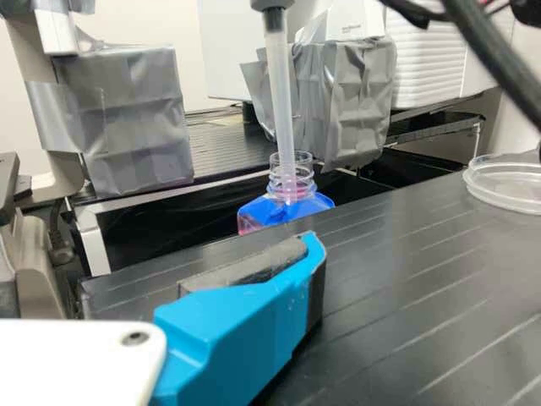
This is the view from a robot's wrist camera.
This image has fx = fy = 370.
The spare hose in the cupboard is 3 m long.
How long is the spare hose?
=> The spare hose is 3 m long.
Is the spot at pixel (375, 113) in excess of 28 inches from the lens? Answer yes or no.
=> No.
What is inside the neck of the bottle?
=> A translucent plastic tube, like a pipette, reaches down into the neck of the bottle.
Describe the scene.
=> A blue and black gripper finger is in front of a dark, grooved work surface in what looks like a lab. Beyond it, a translucent tube reaches down into a clear-necked bottle with blue and pink on its body. Grey-wrapped equipment stands behind, and a clear round dish sits on the right.
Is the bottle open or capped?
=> The bottle is open, with no cap on its neck.
